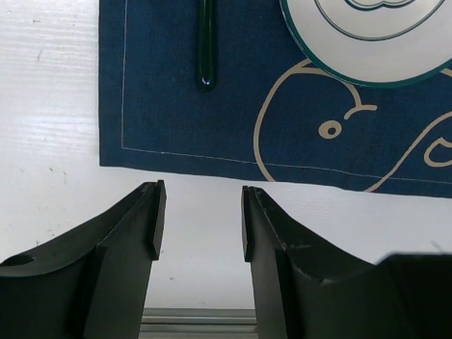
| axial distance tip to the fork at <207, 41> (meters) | 0.162 |
